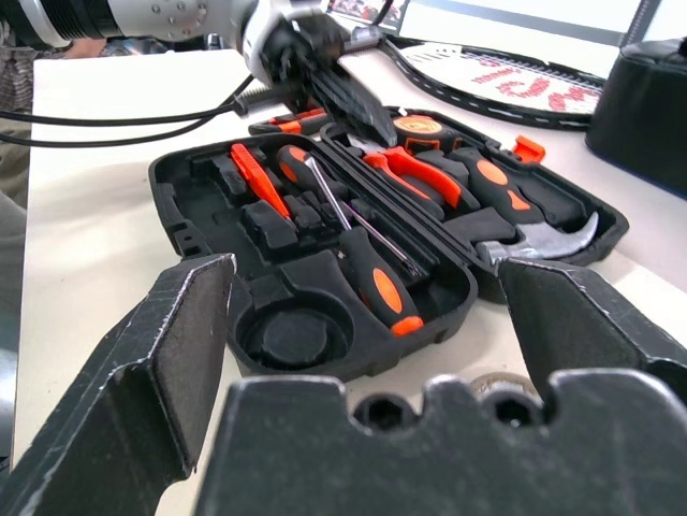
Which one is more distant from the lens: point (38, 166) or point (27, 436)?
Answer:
point (38, 166)
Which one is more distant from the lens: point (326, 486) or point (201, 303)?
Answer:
point (201, 303)
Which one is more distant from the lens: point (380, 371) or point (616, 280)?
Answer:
point (616, 280)
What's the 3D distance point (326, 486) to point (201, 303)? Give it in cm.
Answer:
4.8
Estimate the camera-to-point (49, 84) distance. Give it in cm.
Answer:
53.7
